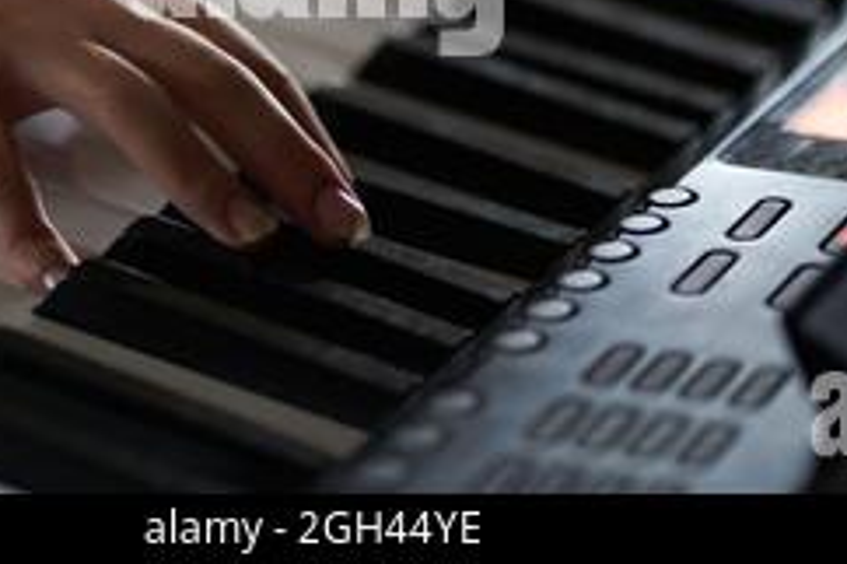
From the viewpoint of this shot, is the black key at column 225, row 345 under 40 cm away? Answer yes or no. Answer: no
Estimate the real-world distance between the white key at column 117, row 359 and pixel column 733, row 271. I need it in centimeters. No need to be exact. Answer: The vector from the white key at column 117, row 359 to pixel column 733, row 271 has a length of 14 cm.
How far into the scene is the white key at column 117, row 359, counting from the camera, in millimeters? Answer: In camera coordinates, the white key at column 117, row 359 has a depth of 966 mm.
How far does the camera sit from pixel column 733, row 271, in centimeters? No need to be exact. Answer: The camera is separated from pixel column 733, row 271 by 98 cm.
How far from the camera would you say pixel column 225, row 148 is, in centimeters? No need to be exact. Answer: The camera sees pixel column 225, row 148 at a depth of 98 cm.
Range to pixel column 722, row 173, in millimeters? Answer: The range from the camera to pixel column 722, row 173 is 1033 mm.
